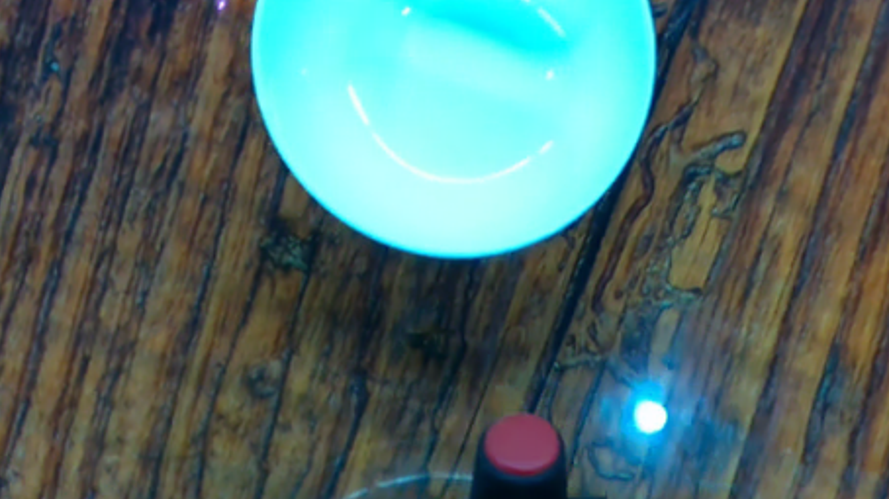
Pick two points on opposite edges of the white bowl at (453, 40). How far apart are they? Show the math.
Actual span ≈ 15.3 cm
Edge pixels: (257, 90), (651, 90)
Apparent span = 651 - 257 = 394 px
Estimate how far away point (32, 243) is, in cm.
40.1
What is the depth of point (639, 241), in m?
0.424
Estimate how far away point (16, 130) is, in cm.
40.0
